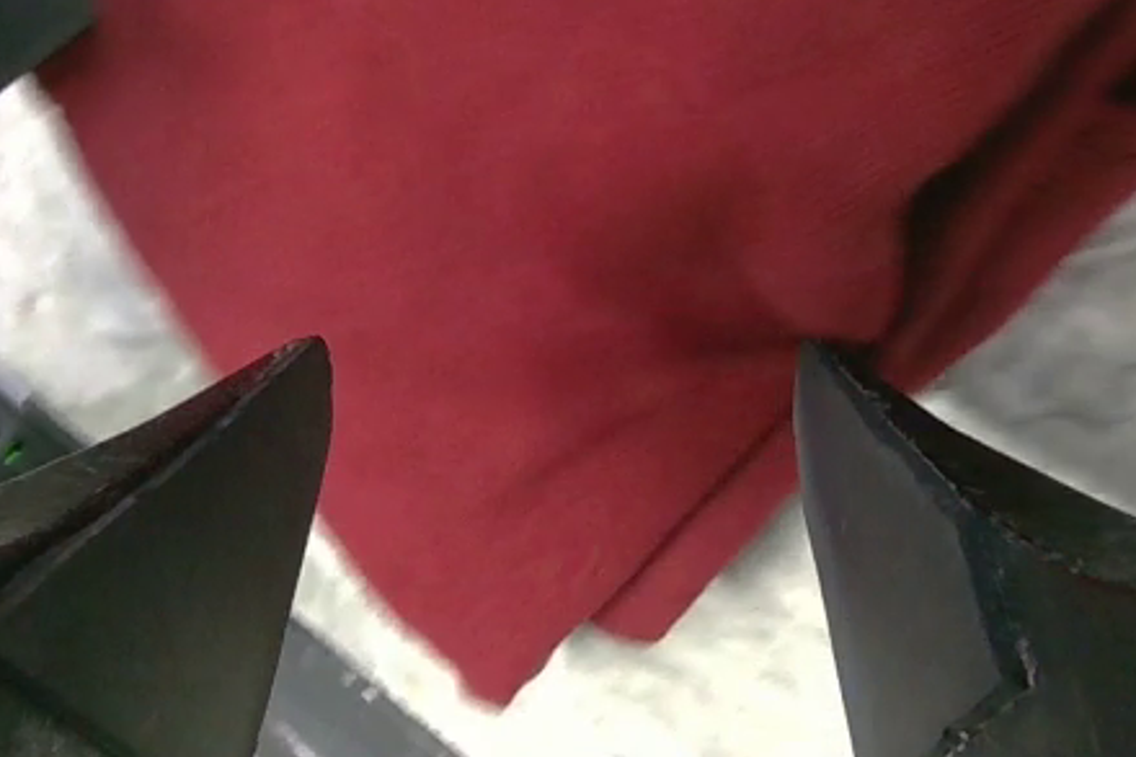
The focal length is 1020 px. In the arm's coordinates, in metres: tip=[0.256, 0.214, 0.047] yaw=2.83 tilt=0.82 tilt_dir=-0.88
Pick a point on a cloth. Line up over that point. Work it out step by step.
Cloth: pixel (615, 14)
Where the gripper would land: (647, 312)
Error right in the image ~ -0.009 m
Error up in the image ~ 0.047 m
Image right, in the arm's axes = (cos(yaw), sin(yaw)) = (cos(2.83), sin(2.83)) = (-0.952, 0.307)
Image up, in the arm's axes = (-sin(yaw), cos(yaw)) = (-0.307, -0.952)
Move = error right * image right + error up * image up = -0.009 * (-0.952, 0.307) + 0.047 * (-0.307, -0.952) = (-0.006, -0.048) m
New position = tip + move = (0.256, 0.214) + (-0.006, -0.048) = (0.250, 0.166) m
Distance to move = sqrt((-0.006)**2 + (-0.048)**2) = 0.048 m
Lined up before moving (within 0.02 m)? 0.048 >= 0.02, so no
